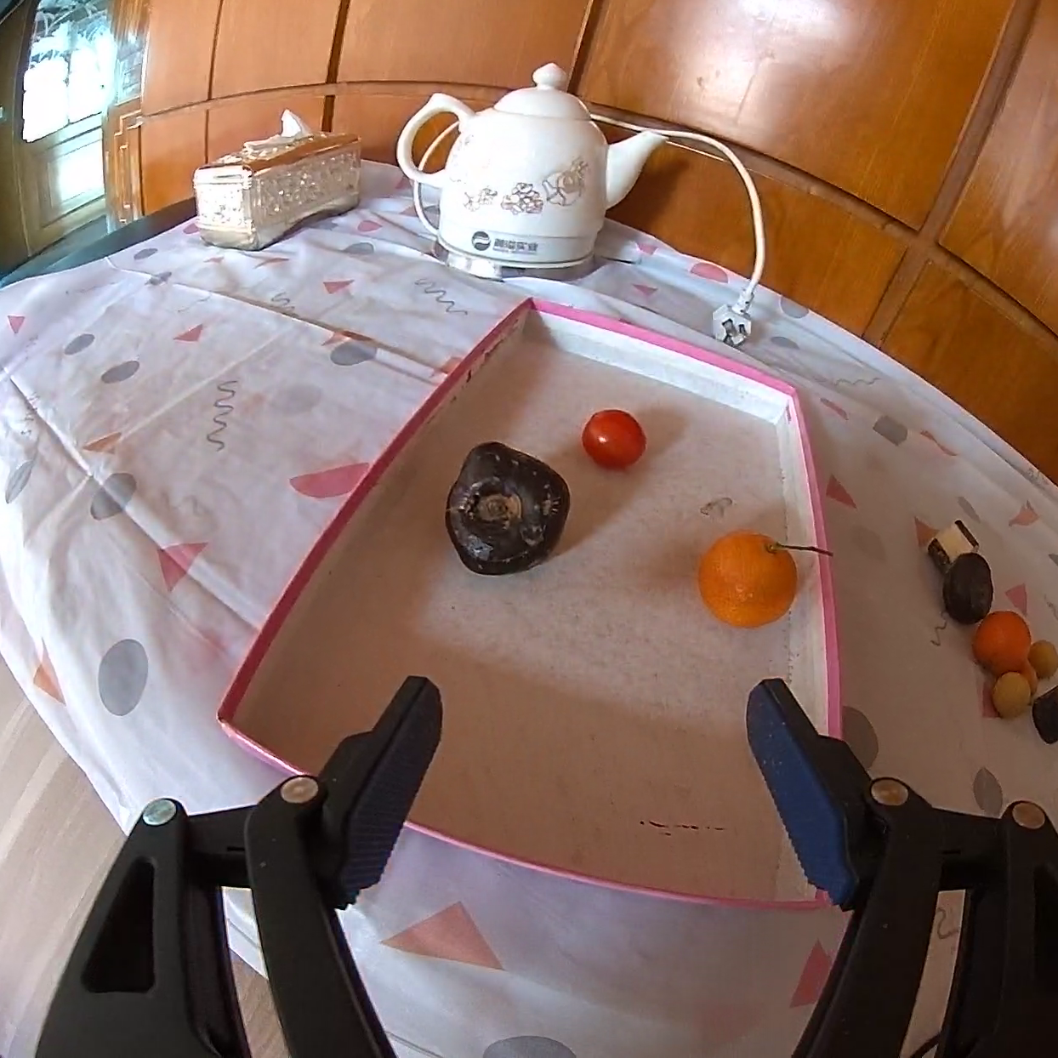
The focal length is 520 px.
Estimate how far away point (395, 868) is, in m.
0.127
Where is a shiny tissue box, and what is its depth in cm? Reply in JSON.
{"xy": [279, 191], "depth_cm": 35.9}
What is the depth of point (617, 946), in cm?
12.5
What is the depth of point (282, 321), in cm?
29.5
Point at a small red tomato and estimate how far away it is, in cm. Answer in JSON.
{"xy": [612, 438], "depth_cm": 24.1}
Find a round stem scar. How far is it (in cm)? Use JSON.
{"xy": [509, 508], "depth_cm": 19.0}
